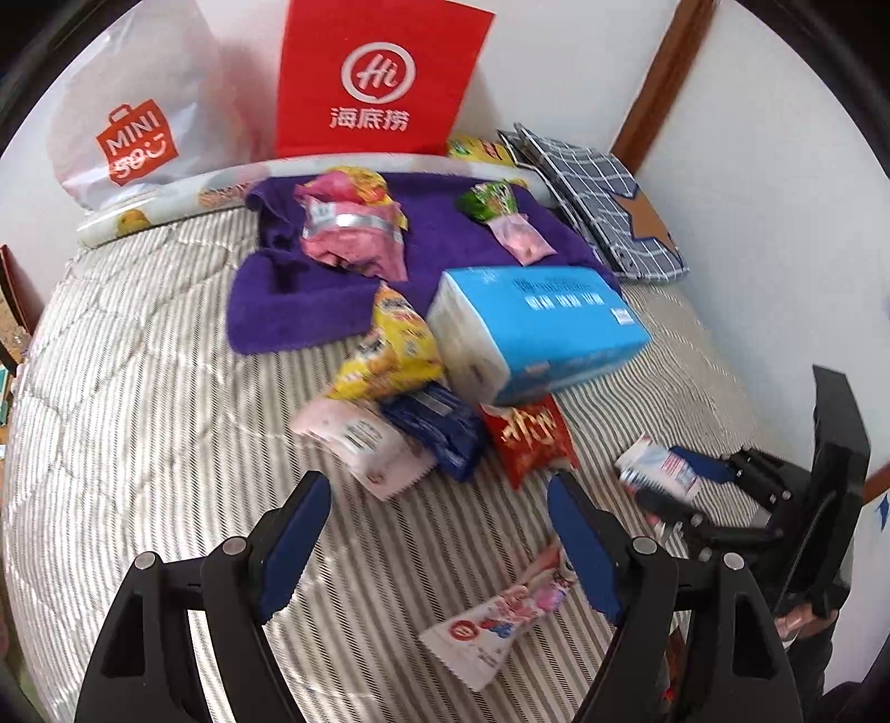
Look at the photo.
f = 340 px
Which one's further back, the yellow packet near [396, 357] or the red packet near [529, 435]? The red packet, it's more distant.
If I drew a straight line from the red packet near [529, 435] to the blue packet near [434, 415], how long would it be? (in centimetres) They're about 5.7 cm apart.
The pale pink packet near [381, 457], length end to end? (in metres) It comes to about 0.072 m.
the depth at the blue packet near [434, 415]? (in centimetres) 19.3 cm, roughly.
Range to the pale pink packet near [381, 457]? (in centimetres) Its depth is about 17.3 cm.
